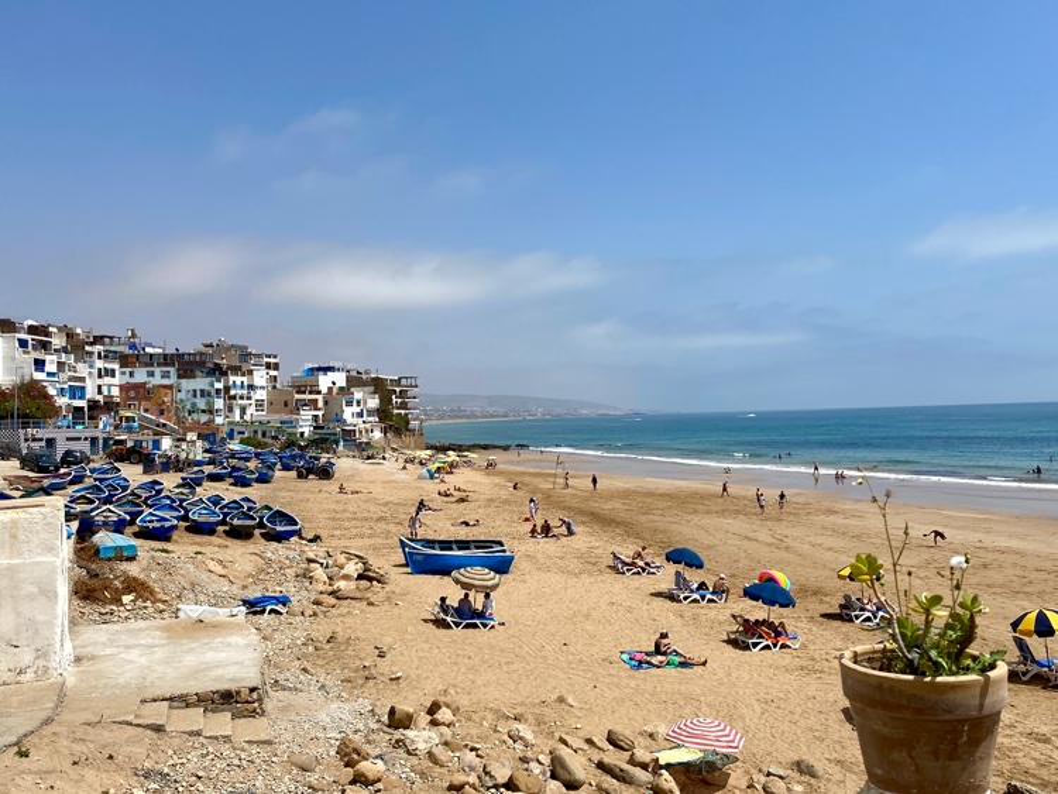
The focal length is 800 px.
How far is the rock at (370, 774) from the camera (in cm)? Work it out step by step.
Opposite edges: (352, 772), (385, 772)
True size ≈ 34.6 cm
Apparent size = 385 − 352 = 33 px
Distance = focal length × true size / apparent size = 800 × 34.6 / 33 = 838.8 cm
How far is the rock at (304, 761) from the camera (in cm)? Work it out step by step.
Opposite edges: (288, 758), (318, 764)
True size ≈ 32.7 cm
Apparent size = √((318 − 288)² + (764 − 758)²) = 31 px
Distance = focal length × true size / apparent size = 800 × 32.7 / 31 = 843.9 cm
